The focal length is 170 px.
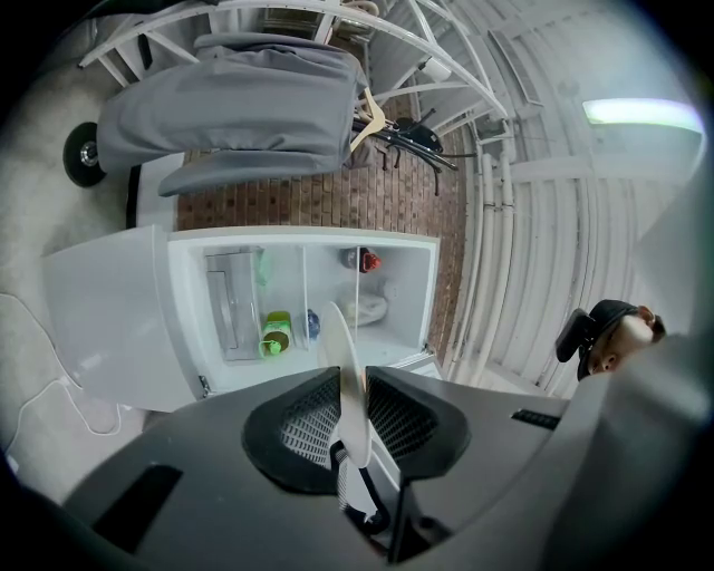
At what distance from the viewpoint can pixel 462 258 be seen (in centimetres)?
138.0

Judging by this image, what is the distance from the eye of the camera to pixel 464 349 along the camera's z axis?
4.506 ft

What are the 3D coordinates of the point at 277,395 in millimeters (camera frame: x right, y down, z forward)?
(-36, 53, 67)

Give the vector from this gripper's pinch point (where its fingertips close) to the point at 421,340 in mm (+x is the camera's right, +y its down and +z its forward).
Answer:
(254, 171, 511)

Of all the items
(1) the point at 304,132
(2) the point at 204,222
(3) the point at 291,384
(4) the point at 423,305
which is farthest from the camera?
(2) the point at 204,222

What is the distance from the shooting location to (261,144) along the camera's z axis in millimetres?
358

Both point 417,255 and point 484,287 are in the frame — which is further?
point 484,287

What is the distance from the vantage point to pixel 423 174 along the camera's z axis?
3.561 feet

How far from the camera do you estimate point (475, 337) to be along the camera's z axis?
1.30 m

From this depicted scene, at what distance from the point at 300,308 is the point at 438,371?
67.6cm

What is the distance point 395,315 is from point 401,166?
1004 millimetres

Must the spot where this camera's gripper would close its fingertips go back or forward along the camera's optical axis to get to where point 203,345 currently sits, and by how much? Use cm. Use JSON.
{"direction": "forward", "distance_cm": 23.9}

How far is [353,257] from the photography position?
26.09 inches

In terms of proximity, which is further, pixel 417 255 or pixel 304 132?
pixel 417 255

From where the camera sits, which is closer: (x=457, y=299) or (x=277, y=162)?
(x=277, y=162)

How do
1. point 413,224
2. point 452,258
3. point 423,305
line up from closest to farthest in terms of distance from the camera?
point 423,305, point 413,224, point 452,258

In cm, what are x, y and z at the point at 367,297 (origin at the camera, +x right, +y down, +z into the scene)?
(6.2, 6.5, 81.1)

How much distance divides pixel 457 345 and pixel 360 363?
133.1 centimetres

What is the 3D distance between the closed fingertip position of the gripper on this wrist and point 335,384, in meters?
0.03

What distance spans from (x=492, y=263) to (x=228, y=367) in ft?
5.83

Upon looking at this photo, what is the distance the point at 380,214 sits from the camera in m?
1.02

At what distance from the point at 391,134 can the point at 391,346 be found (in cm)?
83.9

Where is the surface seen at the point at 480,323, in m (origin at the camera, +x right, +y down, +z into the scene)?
(1.114, 0.357, 1.276)

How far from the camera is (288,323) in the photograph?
0.62 m

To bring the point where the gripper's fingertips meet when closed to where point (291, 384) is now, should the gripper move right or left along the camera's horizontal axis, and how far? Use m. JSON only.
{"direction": "left", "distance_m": 0.042}

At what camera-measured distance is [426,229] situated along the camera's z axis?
116.9 cm

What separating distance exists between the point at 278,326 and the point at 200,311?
0.27 metres
